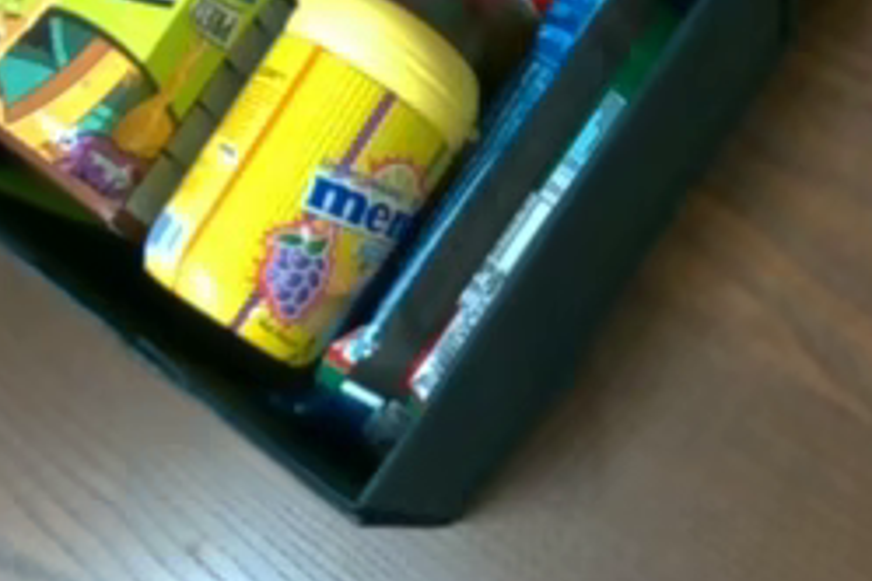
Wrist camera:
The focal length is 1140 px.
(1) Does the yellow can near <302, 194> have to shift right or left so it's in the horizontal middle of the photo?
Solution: right
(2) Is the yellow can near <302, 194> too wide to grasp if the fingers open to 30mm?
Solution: yep
